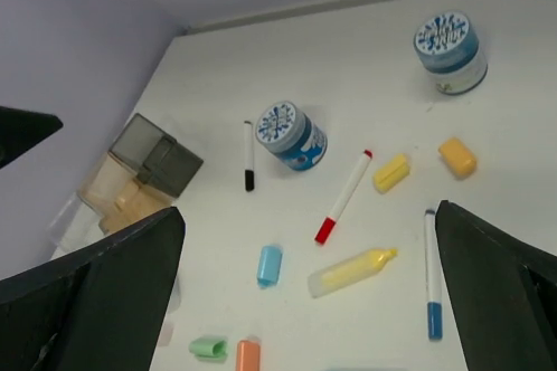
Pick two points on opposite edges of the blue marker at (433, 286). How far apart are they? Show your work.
Actual size ≈ 12.2 cm
Edge pixels: (431, 210), (435, 340)
Size in the image = √((435 − 431)² + (340 − 210)²) = 130 px
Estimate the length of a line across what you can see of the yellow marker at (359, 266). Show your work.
Actual size ≈ 10.3 cm
Edge pixels: (309, 288), (396, 252)
Size in the image = √((396 − 309)² + (288 − 252)²) = 94 px
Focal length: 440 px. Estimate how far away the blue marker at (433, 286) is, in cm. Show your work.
Distance from the camera = focal length × actual size ÷ size in the image = 440 × 12.2 ÷ 130 = 41.3 cm
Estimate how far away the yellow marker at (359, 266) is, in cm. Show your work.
Distance from the camera = focal length × actual size ÷ size in the image = 440 × 10.3 ÷ 94 = 48.2 cm
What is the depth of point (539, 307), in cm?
7.8
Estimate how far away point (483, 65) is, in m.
0.484
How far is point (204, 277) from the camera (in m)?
0.571
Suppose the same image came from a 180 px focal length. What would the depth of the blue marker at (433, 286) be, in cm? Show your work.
Distance from the camera = focal length × actual size ÷ size in the image = 180 × 12.2 ÷ 130 = 16.9 cm
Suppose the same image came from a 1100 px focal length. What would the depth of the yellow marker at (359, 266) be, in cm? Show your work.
Distance from the camera = focal length × actual size ÷ size in the image = 1100 × 10.3 ÷ 94 = 120.5 cm
